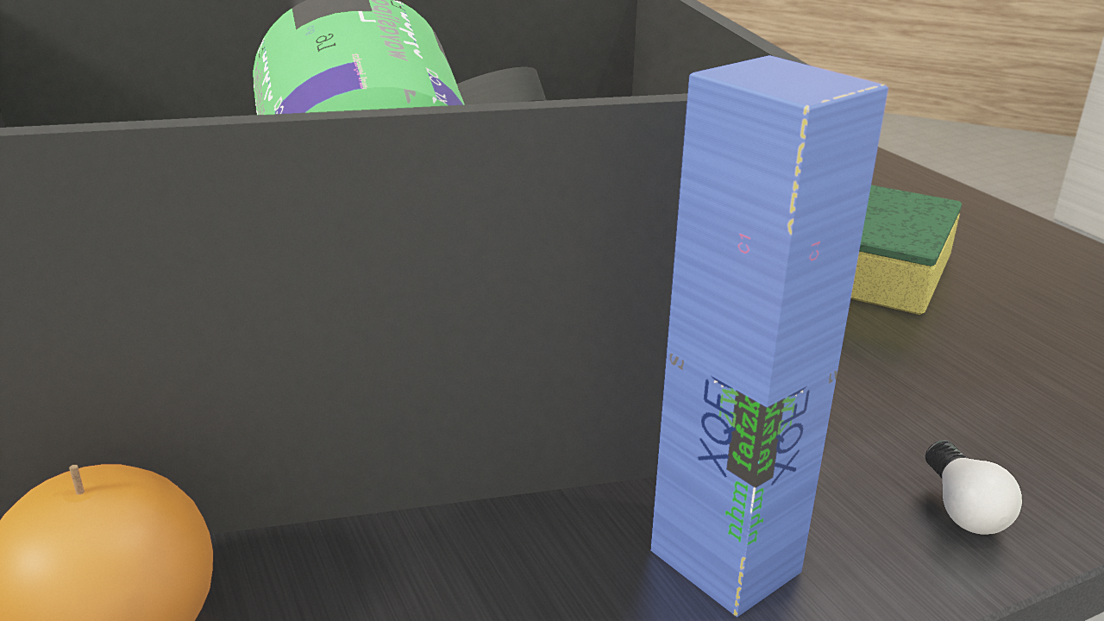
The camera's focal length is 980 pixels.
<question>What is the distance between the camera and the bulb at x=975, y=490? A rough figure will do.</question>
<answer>39 centimeters</answer>
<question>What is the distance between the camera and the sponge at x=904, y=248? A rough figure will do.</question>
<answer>56 centimeters</answer>
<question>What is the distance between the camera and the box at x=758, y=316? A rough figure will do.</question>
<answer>31 centimeters</answer>
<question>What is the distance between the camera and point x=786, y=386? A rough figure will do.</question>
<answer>32 centimeters</answer>
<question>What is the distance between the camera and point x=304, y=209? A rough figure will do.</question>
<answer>34 centimeters</answer>
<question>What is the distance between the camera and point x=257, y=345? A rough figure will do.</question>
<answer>36 centimeters</answer>
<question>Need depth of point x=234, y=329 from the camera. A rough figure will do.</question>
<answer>36 centimeters</answer>
